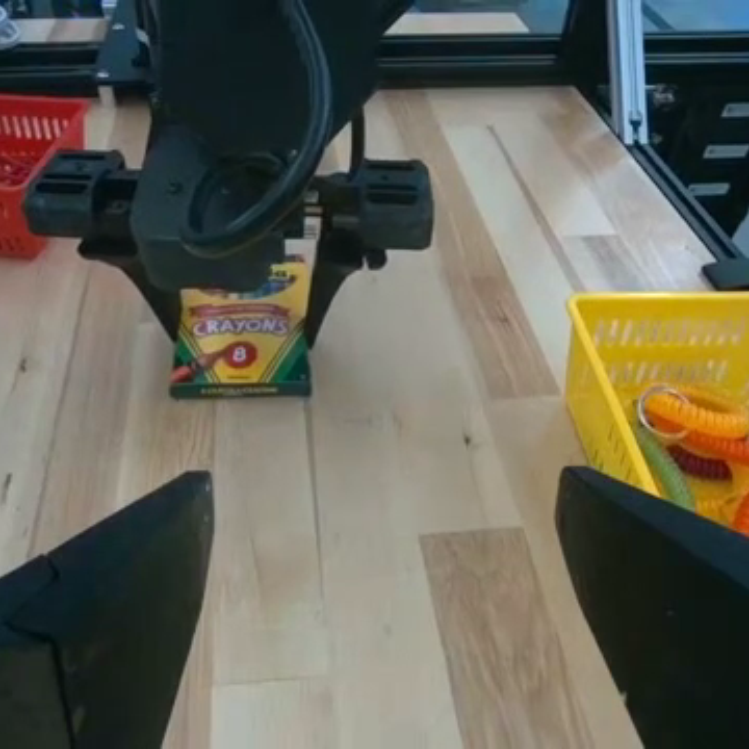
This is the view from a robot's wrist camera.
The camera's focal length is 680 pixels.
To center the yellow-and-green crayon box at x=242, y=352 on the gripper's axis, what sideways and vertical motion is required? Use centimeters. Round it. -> 6 to the left, 5 down
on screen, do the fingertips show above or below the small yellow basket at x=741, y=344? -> below
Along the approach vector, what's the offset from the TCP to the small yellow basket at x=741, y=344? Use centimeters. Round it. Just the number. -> 22
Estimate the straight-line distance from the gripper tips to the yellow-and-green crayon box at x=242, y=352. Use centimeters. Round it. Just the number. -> 25
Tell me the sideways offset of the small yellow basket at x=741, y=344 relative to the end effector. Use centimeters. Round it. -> 19 to the right
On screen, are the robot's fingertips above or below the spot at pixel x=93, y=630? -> above
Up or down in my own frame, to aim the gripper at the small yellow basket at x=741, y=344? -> down
